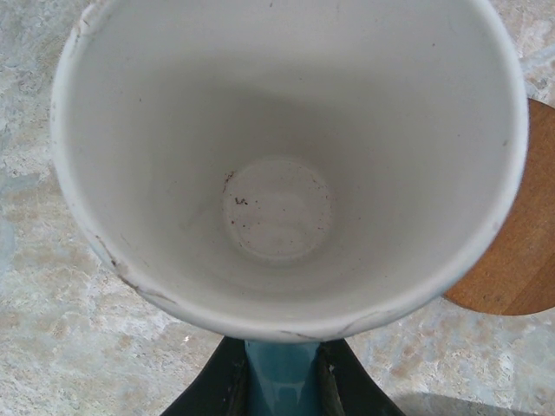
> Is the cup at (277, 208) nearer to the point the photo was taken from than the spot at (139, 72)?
no
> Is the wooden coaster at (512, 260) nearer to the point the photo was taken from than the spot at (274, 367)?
no
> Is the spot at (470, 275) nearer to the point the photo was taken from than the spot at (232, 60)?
no
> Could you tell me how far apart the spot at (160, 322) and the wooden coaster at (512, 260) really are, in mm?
174 millimeters
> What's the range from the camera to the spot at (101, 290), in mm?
170 millimeters
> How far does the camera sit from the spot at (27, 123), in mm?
179 millimeters
